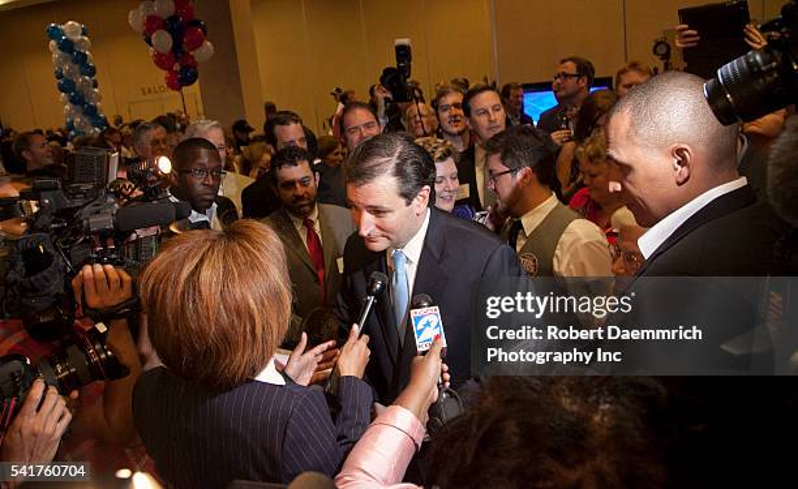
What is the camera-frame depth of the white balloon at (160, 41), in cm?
676.2
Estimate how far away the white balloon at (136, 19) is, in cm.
703.1
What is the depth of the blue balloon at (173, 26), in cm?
683.2
